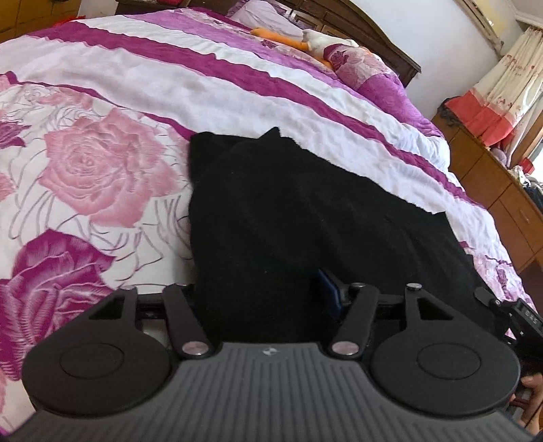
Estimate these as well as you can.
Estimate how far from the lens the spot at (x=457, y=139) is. Estimated at 168.6 centimeters.
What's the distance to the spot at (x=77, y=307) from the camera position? Around 8.6 centimeters.
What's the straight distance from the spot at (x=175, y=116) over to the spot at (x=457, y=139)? Just about 230.2 centimeters.
